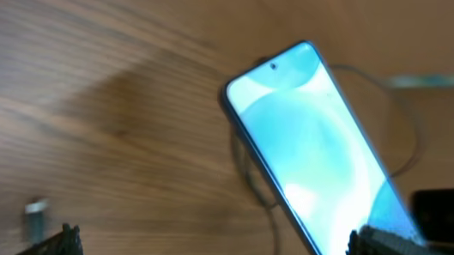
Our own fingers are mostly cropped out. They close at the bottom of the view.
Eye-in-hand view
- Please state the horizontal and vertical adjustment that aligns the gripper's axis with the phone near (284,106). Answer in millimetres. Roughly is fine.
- Right 36 mm, up 26 mm
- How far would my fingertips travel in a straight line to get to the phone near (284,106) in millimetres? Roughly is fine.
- About 84 mm
